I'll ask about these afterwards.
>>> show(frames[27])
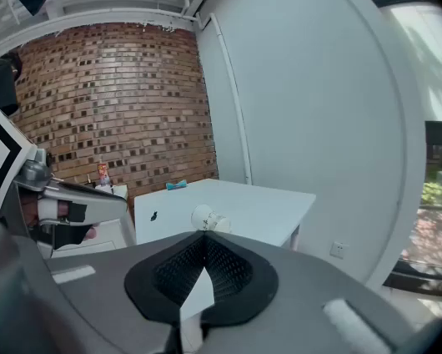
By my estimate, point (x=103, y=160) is 65.9 cm from the camera.
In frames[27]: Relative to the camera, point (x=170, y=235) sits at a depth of 31.9 cm.
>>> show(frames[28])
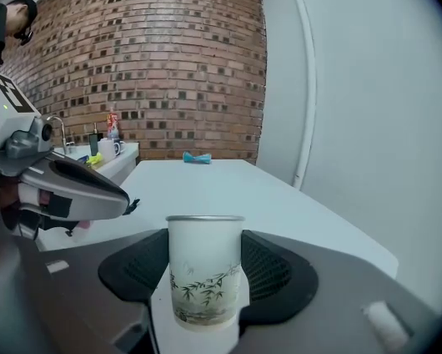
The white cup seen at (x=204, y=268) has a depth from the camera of 7.2 cm.
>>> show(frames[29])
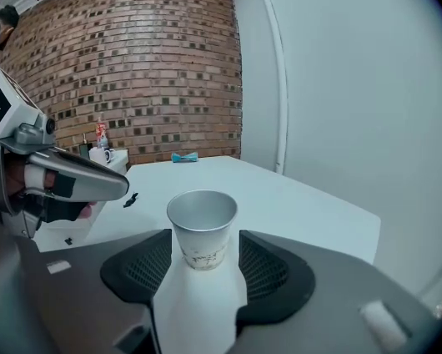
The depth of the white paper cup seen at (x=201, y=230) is 9.6 cm.
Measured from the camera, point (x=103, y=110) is 50.2 cm away.
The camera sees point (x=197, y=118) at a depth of 78.2 cm.
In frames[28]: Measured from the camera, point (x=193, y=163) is 59.3 cm away.
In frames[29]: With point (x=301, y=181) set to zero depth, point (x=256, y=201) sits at -27.5 cm.
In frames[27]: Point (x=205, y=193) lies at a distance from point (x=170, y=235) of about 35.4 cm.
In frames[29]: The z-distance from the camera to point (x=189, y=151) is 83.5 cm.
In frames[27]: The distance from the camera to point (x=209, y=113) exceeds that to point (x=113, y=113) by 48.3 cm.
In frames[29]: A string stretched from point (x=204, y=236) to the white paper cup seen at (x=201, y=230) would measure 0.8 cm.
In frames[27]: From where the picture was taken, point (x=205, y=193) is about 66.0 cm away.
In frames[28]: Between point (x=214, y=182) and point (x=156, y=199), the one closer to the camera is point (x=156, y=199).
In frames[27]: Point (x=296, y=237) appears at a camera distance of 44.3 cm.
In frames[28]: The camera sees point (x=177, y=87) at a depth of 59.9 cm.
